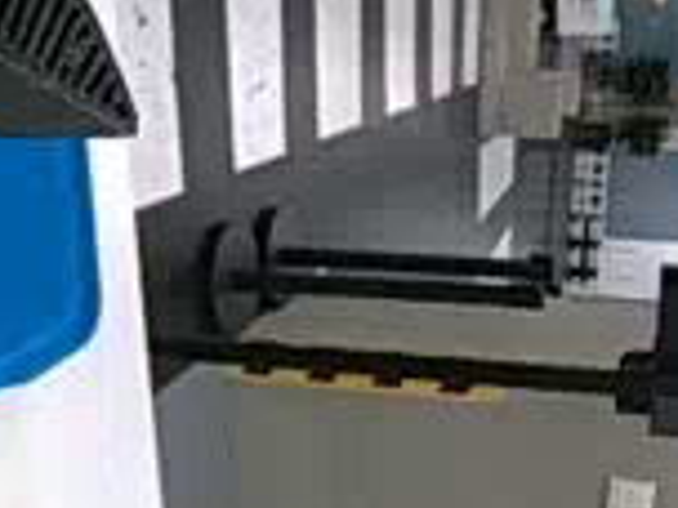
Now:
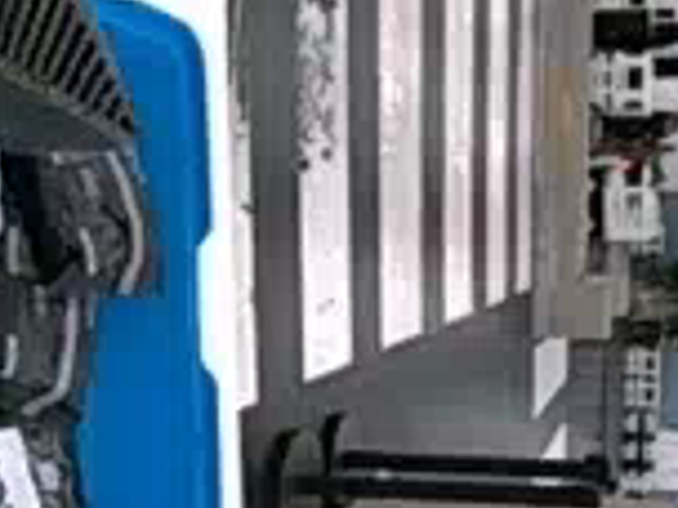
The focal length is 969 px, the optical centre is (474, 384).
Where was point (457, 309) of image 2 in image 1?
[399, 101]
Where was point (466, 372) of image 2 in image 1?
[408, 169]
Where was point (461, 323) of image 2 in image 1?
[404, 116]
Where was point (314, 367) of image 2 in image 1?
[245, 157]
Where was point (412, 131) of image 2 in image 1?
out of view
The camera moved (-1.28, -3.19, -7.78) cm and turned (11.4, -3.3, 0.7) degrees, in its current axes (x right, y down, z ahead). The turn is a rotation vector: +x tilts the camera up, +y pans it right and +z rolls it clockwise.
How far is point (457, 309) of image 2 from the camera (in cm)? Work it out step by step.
Same point in image 1: (399, 101)
Lens distortion: small
Corrected for the turn = (399, 101) rotated by (-11.4, 3.3, -0.7) degrees = (455, 302)
Disparity in y = 302 - 309 = -7 px, too small to triangulate
Depth by eye ≈ 470.0 cm
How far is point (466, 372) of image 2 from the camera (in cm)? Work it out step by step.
Same point in image 1: (408, 169)
Lens distortion: small
Corrected for the turn = (408, 169) rotated by (-11.4, 3.3, -0.7) degrees = (464, 366)
Disparity in y = 366 - 372 = -6 px, too small to triangulate
Depth by eye ≈ 493.6 cm
